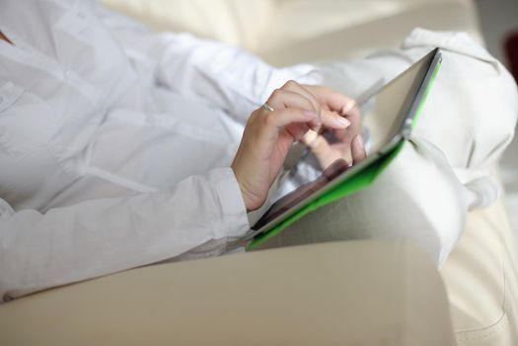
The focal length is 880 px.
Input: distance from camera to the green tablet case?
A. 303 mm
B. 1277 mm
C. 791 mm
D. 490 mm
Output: C
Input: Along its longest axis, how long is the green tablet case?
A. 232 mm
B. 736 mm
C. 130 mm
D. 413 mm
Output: A
